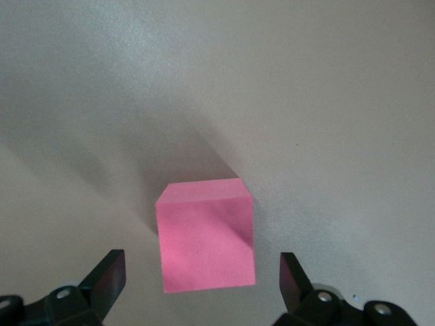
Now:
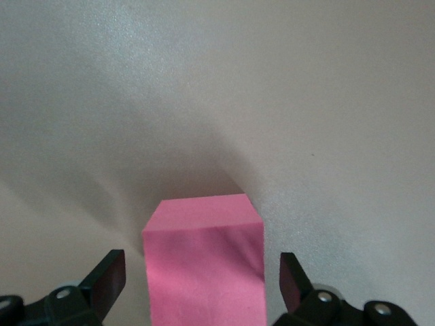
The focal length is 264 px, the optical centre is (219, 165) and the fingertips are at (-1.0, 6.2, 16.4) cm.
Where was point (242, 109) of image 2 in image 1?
[237, 106]
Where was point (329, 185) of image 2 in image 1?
[312, 170]
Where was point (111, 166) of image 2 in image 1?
[125, 154]
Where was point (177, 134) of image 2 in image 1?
[181, 127]
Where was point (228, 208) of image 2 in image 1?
[225, 188]
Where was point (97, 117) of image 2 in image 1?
[114, 113]
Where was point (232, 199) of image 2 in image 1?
[228, 182]
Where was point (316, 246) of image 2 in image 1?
[301, 224]
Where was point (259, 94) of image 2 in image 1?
[251, 93]
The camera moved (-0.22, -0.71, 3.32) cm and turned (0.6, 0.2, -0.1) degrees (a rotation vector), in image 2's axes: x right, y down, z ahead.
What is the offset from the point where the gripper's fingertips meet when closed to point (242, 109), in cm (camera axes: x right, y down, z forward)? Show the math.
Same point in image 1: (237, 106)
Lens distortion: small
Without the rotation = (237, 106) rotated by (-0.6, -0.2, 0.1) degrees = (236, 109)
Disparity in x = 236 − 242 = -6 px, too small to triangulate
Estimated depth ≈ 18.0 cm
Right of the camera = (x − centre x) × depth ÷ focal length = (242 − 219) × 18.0 ÷ 264 = 1.6 cm
Down from the camera = (y − centre y) × depth ÷ focal length = (109 − 165) × 18.0 ÷ 264 = -3.8 cm
From the fingertips = (right, down, depth) − fingertips = (1.6, -3.8, 18.0) − (-1.0, 6.2, 16.4) = (2.6, -10.0, 1.6) cm
Between the fingers? no
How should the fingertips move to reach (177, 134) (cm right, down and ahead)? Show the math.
Same point in image 1: (181, 127)
Lens distortion: small
Without the rotation = (181, 127) rotated by (-0.6, -0.2, 0.1) degrees = (180, 130)
Disparity in y = 130 − 134 = -4 px, too small to triangulate
Estimated depth ≈ 18.0 cm
Right of the camera = (x − centre x) × depth ÷ focal length = (177 − 219) × 18.0 ÷ 264 = -2.9 cm
Down from the camera = (y − centre y) × depth ÷ focal length = (134 − 165) × 18.0 ÷ 264 = -2.1 cm
From the fingertips = (right, down, depth) − fingertips = (-2.9, -2.1, 18.0) − (-1.0, 6.2, 16.4) = (-1.9, -8.3, 1.6) cm
Between the fingers? no
